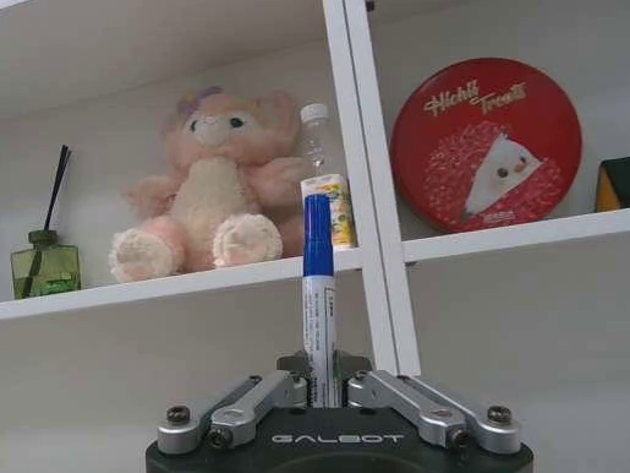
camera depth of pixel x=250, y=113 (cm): 62.7
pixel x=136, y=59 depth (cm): 65.6
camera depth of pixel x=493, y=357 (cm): 61.3
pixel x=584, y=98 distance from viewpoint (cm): 61.6
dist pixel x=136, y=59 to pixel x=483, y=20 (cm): 46.7
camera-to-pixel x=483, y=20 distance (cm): 64.5
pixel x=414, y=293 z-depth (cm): 63.1
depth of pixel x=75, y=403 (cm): 71.9
